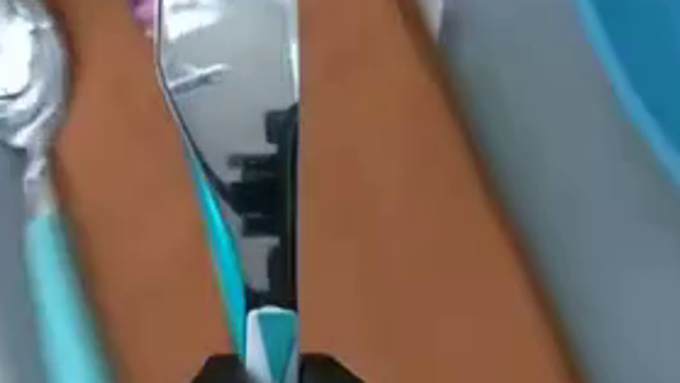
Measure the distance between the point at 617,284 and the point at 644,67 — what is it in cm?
4.3

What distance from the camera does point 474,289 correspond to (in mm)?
174

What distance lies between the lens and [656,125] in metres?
0.153

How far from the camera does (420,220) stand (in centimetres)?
18.3

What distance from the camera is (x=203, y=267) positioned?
0.692 ft

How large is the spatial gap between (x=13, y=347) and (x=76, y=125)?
0.249 feet

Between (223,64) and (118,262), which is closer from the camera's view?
(223,64)

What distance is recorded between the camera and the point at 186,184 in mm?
219

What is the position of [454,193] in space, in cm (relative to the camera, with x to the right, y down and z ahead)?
(2.4, 0.1, 18.0)

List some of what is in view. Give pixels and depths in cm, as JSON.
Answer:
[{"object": "teal-handled spoon", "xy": [15, 67], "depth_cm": 26.3}, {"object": "knife", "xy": [227, 30], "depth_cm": 10.9}, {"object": "rust-brown napkin", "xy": [400, 228], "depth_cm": 18.5}]

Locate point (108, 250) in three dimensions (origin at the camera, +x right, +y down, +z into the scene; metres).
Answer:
(-0.070, 0.017, 0.229)

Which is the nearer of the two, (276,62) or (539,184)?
(276,62)

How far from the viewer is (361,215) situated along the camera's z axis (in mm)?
190

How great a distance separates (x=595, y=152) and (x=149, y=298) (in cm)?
12.0

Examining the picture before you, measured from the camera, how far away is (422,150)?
187 mm

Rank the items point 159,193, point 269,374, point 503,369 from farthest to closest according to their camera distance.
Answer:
point 159,193
point 503,369
point 269,374

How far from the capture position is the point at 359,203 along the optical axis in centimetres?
19.1

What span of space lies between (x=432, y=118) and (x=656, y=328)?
0.064 meters
